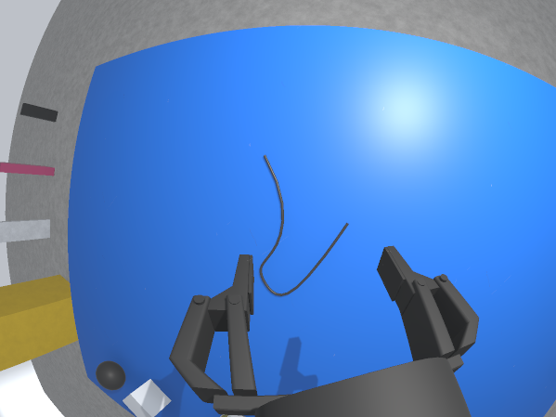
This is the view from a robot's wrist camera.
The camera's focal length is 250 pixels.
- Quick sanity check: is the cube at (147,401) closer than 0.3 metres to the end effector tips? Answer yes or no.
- No.
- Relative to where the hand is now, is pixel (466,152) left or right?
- Right.
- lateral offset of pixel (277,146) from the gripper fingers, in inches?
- Left 0.5 inches.
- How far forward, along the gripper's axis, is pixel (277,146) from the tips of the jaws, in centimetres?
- 17.4 centimetres.
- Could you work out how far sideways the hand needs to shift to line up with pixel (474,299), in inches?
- Right 8.5 inches.
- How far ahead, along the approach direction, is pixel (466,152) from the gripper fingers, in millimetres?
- 105 millimetres.
